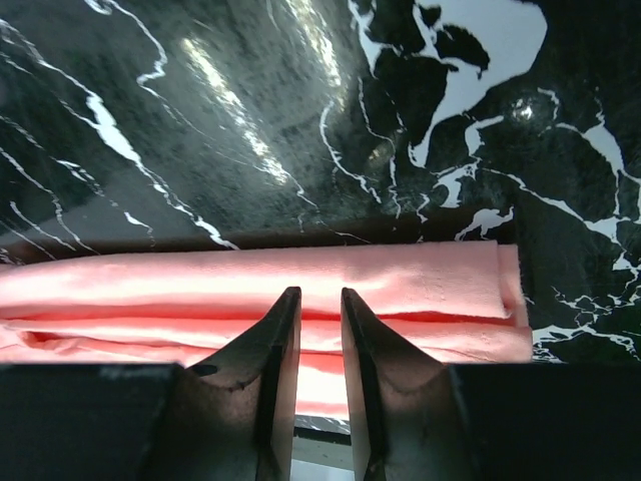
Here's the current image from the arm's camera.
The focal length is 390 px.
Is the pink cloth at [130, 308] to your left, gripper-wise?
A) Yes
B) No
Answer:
A)
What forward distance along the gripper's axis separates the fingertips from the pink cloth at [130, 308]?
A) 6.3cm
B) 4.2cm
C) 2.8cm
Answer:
B)
